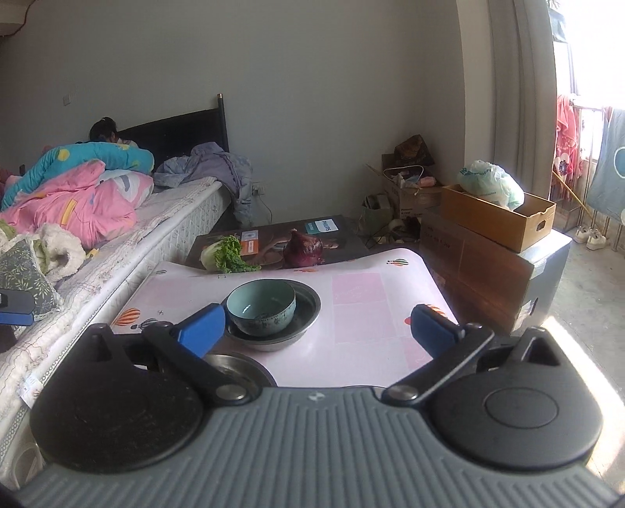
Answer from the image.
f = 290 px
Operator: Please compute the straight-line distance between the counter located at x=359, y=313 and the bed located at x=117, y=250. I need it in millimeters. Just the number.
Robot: 698
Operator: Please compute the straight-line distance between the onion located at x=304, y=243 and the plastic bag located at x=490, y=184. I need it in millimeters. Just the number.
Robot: 717
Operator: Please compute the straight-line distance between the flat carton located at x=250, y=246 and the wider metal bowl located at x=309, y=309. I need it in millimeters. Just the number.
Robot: 502
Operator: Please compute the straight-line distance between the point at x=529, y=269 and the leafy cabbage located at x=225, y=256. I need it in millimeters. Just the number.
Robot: 886
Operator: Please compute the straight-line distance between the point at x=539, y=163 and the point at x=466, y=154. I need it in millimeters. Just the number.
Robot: 413
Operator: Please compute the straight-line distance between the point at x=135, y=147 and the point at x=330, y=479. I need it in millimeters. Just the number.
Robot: 1552
